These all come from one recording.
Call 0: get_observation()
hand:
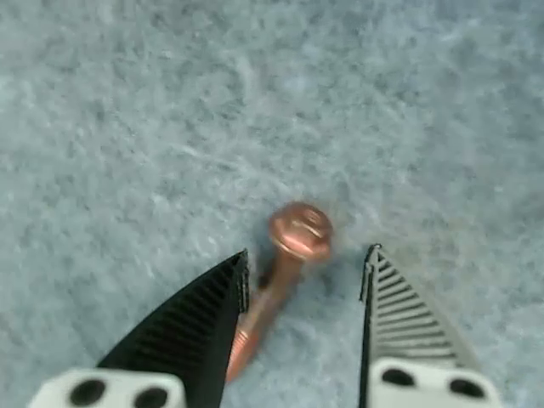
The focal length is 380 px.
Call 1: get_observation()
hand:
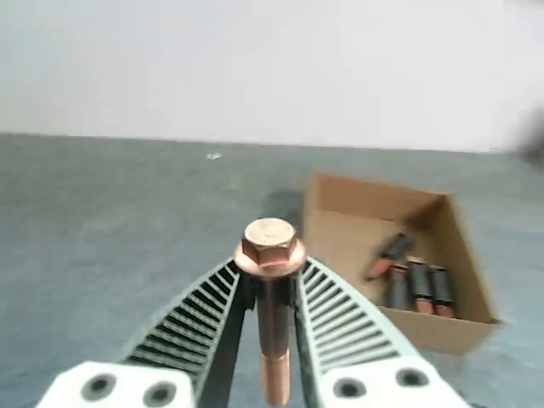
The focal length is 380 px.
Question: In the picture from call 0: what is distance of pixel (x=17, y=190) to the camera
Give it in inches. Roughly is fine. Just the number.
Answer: 5

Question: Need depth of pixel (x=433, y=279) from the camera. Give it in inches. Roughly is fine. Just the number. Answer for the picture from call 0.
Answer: 5

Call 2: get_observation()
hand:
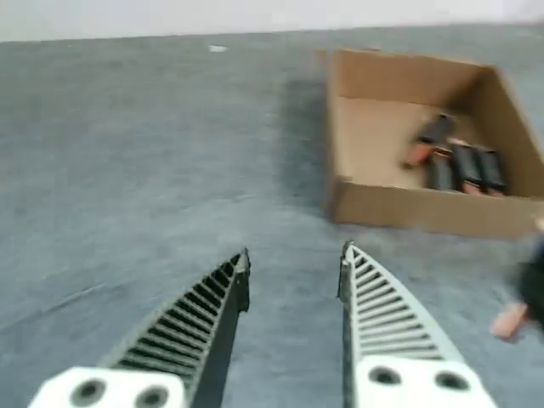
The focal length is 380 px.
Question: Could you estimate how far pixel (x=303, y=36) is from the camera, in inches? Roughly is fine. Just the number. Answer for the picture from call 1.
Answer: 16

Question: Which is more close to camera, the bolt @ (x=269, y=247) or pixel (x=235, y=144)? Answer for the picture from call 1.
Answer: bolt @ (x=269, y=247)

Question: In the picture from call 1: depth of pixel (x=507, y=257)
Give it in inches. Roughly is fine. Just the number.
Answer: 17

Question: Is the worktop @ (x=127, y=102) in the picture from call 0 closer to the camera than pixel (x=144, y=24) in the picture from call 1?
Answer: Yes

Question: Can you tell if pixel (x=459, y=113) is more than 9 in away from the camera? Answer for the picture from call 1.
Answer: Yes

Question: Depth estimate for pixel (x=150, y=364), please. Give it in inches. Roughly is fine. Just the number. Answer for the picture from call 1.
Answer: 3

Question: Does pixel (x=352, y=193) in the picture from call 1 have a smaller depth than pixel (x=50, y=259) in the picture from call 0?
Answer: No

